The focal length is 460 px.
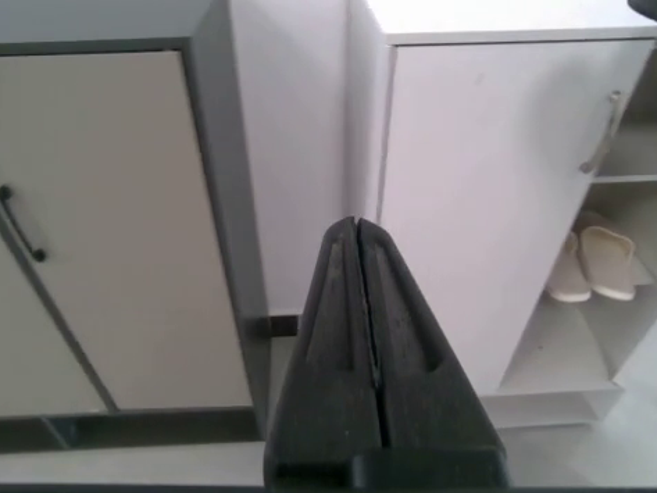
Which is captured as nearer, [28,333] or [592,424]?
[28,333]

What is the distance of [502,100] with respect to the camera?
13.90 inches

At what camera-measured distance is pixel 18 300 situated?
1.480 ft

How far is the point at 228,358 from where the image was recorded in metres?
0.540

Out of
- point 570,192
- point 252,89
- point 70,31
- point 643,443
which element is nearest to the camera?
point 70,31

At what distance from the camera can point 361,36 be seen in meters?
0.404

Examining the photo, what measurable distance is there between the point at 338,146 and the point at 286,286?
0.272 meters

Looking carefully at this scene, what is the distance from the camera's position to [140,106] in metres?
0.332

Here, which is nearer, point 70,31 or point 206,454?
point 70,31

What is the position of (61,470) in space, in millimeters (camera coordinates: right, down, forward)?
(-392, 329, 650)

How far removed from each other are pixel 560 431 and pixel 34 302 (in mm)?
747

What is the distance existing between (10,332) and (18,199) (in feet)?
0.622

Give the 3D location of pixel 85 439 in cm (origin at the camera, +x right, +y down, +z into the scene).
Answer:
(-36.4, 28.9, 66.5)

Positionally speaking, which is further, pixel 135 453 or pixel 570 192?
pixel 135 453

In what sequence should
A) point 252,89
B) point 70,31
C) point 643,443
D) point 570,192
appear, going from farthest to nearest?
point 643,443, point 252,89, point 570,192, point 70,31

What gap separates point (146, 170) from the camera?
367 mm

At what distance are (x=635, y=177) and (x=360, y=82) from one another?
0.299 metres

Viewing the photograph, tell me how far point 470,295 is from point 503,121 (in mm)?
200

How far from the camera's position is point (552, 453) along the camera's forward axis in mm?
684

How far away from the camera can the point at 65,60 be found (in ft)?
1.007

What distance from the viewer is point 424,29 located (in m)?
0.319

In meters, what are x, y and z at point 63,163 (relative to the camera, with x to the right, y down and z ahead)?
(-0.212, -0.066, 0.357)

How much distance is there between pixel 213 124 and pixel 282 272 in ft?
1.307
